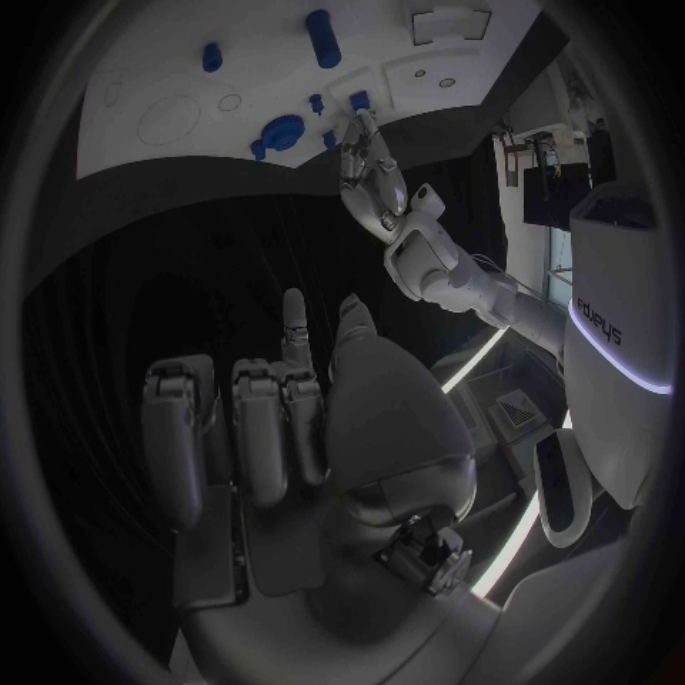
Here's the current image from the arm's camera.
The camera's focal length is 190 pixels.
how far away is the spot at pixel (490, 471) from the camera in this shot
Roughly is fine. I'd say 1784 mm.
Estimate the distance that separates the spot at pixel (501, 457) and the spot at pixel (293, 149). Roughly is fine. roughly 3088 mm
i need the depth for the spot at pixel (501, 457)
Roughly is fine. That's 1808 mm.
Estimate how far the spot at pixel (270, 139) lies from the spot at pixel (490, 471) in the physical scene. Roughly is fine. Around 3006 mm, point to point.
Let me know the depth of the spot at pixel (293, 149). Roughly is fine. It's roughly 260 mm from the lens.
